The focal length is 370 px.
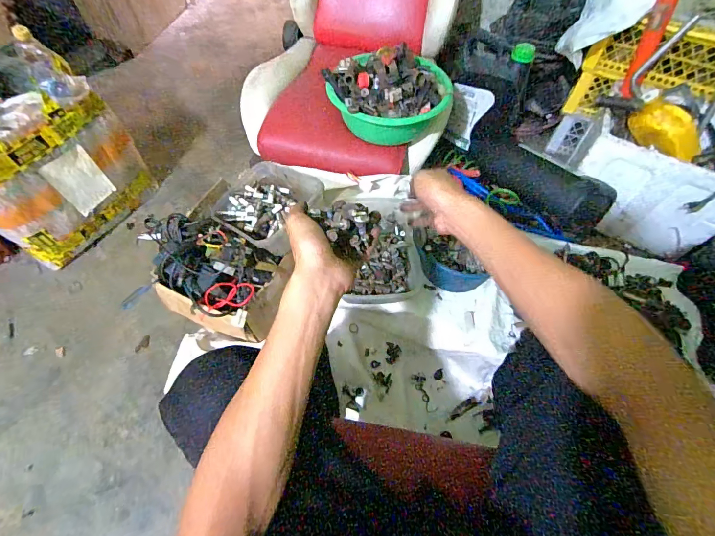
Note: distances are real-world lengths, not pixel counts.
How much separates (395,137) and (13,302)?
3.430 ft

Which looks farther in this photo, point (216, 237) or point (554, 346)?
point (216, 237)

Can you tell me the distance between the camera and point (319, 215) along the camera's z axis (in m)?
0.401

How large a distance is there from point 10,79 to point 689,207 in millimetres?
1457

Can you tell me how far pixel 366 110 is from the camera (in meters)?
0.762

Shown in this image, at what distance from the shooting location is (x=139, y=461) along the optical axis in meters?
0.696

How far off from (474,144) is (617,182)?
1.175 feet

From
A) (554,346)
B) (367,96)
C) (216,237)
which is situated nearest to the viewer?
(554,346)

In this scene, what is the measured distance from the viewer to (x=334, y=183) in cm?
84.6

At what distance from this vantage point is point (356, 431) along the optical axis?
0.556m

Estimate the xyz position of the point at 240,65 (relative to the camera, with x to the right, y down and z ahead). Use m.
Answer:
(-0.445, -0.771, 1.419)

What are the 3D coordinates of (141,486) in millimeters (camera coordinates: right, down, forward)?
(-391, 396, 675)

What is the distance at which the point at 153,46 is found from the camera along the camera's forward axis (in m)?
1.364

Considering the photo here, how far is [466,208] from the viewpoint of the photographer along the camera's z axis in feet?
1.299

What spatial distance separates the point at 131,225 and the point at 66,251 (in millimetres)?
159

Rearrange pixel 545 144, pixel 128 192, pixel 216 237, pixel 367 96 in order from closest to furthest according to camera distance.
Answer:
1. pixel 216 237
2. pixel 367 96
3. pixel 128 192
4. pixel 545 144

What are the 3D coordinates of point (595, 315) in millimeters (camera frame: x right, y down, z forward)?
(189, 38, 296)

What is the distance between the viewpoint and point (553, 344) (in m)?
0.315

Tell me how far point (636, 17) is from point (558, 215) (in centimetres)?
43.1

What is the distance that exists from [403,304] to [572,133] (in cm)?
77.8

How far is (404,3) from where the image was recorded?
3.466ft

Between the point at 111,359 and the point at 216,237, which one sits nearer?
the point at 216,237

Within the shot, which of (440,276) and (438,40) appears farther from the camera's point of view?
(438,40)
